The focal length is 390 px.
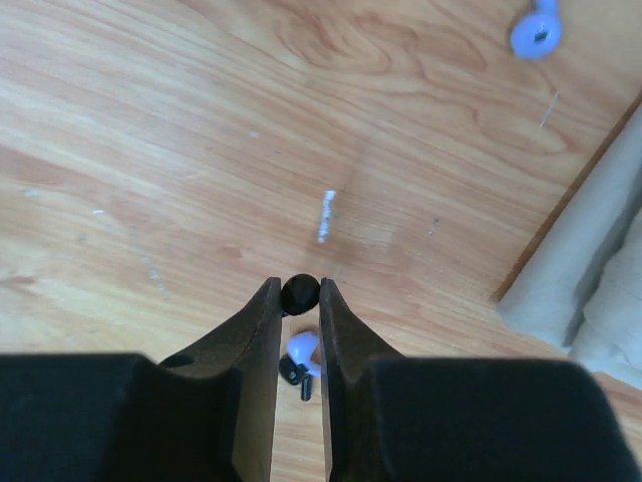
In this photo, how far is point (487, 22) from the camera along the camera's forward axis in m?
0.146

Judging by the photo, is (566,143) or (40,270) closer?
(566,143)

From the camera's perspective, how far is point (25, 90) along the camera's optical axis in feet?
0.510

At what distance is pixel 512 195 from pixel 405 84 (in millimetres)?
70

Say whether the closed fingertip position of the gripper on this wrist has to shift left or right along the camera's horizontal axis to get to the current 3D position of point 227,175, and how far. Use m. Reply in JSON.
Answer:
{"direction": "left", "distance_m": 0.033}

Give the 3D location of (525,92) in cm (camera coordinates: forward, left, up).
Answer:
(15.7, -8.4, 5.9)

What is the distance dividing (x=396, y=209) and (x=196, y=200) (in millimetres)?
91

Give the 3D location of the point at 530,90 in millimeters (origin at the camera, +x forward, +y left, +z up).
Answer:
(157, -86, 60)

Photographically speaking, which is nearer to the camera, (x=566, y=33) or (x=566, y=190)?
(x=566, y=33)

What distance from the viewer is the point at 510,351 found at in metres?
0.214

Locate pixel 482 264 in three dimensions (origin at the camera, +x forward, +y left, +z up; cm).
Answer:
(19.1, -8.0, -1.3)

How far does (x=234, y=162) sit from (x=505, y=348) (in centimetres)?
17.4

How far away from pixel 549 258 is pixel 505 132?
6.2cm

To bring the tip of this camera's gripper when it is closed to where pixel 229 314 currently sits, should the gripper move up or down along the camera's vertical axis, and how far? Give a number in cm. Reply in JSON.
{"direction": "down", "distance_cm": 2.0}

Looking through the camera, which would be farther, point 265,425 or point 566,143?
point 566,143

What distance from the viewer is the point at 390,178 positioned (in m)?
0.172

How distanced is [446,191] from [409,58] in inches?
2.30

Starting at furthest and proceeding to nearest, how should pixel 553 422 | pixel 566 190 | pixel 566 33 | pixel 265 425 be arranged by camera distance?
1. pixel 566 190
2. pixel 566 33
3. pixel 265 425
4. pixel 553 422

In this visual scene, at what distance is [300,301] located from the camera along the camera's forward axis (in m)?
0.137

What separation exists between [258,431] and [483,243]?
0.476 feet

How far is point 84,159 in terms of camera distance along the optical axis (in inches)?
6.59

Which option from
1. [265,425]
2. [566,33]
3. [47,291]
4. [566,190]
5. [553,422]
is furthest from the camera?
[47,291]

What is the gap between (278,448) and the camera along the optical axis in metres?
0.246

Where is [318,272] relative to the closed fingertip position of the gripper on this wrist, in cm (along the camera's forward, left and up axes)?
(4.3, -0.7, 0.3)

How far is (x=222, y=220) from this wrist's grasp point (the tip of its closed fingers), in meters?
0.056

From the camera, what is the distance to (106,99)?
0.157 metres

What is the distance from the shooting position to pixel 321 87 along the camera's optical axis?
0.511 ft
